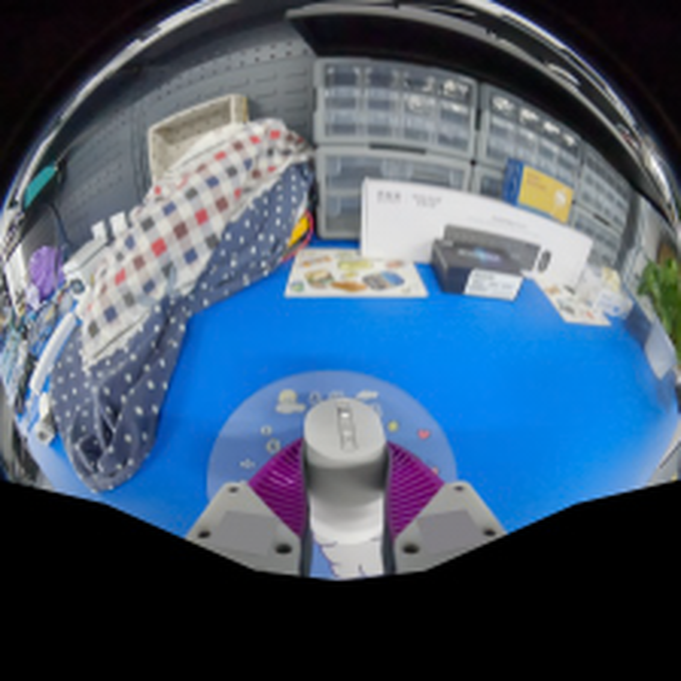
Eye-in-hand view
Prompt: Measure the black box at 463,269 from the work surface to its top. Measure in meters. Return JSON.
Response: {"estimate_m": 0.053}

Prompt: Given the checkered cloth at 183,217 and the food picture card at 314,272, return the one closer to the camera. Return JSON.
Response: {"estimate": "checkered cloth"}

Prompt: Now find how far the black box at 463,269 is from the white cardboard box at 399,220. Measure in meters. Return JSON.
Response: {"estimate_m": 0.131}

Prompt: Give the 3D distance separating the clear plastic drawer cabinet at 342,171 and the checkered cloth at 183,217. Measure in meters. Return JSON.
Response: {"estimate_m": 0.275}

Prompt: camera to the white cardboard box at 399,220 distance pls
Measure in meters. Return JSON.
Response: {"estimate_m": 0.396}

